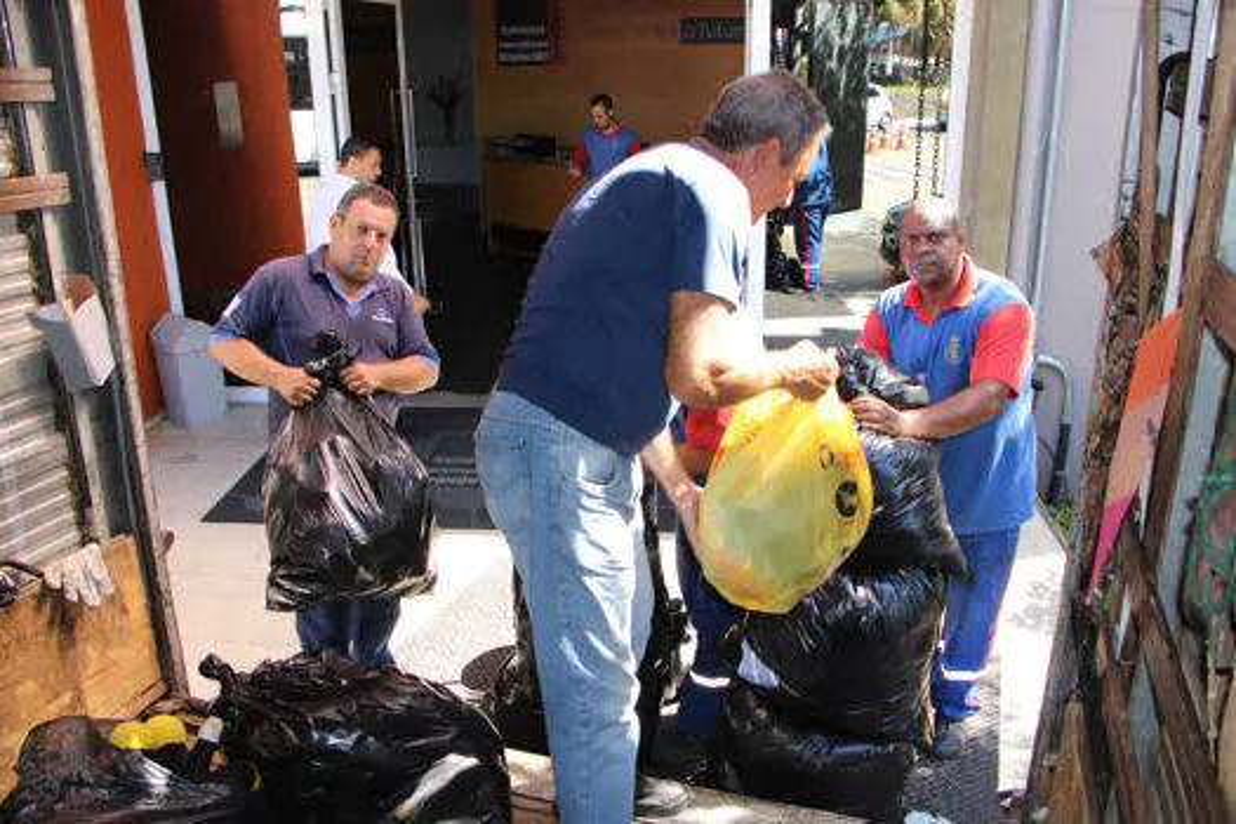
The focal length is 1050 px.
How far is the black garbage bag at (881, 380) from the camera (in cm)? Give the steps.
Opposite edges: (836, 381), (928, 393)
True size ≈ 24.0 cm
Size in the image = √((928 − 836)² + (393 − 381)²) = 93 px
Distance from the camera = focal length × true size ÷ size in the image = 1050 × 24.0 ÷ 93 = 271.0 cm
